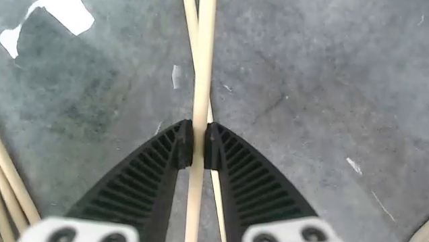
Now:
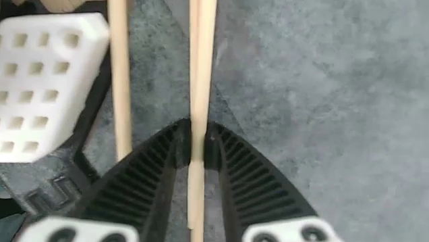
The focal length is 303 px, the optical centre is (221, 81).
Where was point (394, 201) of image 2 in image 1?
out of view
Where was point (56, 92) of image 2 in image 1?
out of view
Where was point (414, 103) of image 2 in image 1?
out of view
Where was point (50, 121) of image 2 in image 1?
out of view
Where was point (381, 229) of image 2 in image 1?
out of view
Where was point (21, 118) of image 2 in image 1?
out of view
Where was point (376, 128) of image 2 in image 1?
out of view
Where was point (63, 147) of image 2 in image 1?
out of view
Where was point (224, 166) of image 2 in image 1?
on the gripper
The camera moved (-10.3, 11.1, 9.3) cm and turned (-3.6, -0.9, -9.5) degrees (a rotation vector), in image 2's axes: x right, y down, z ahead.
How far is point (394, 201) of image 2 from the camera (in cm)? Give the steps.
In image 1: out of view, so can't triangulate
Depth by eye ≈ 12.5 cm
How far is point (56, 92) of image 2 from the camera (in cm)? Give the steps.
In image 1: out of view, so can't triangulate
Depth by eye ≈ 10.3 cm
